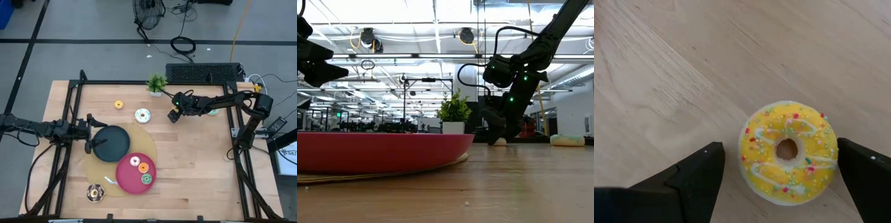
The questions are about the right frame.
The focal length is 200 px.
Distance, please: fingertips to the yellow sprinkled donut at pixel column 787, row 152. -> Around 0.015m to the yellow sprinkled donut at pixel column 787, row 152.
